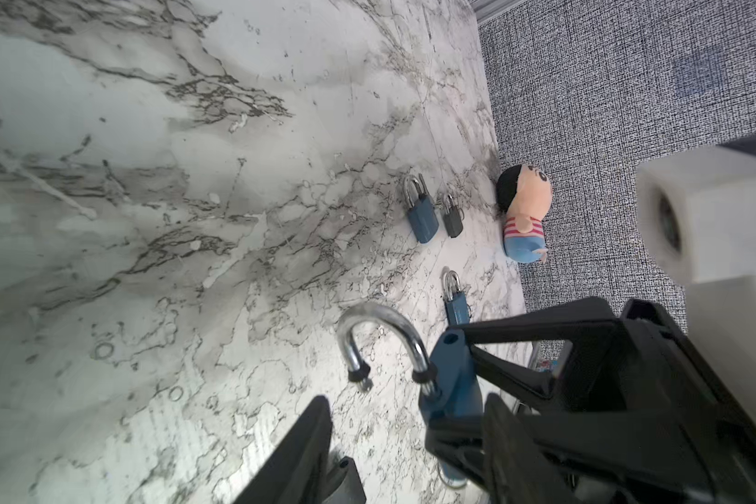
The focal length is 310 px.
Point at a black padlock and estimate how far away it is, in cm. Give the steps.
Location: (451, 210)
Endpoints: (448, 193), (455, 237)
Size in pixels = √((455 - 448)² + (237 - 193)²) = 45 px
Physical size ≈ 5.3 cm
Depth = focal length × physical size / size in pixels = 310 × 5.3 / 45 = 36.5 cm
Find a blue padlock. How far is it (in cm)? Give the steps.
Location: (421, 210)
Endpoints: (411, 175), (428, 241)
Size in pixels = √((428 - 411)² + (241 - 175)²) = 68 px
Physical size ≈ 6.5 cm
Depth = focal length × physical size / size in pixels = 310 × 6.5 / 68 = 29.6 cm
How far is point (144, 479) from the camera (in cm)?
11.5
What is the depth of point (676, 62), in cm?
56.2
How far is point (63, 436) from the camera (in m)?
0.100
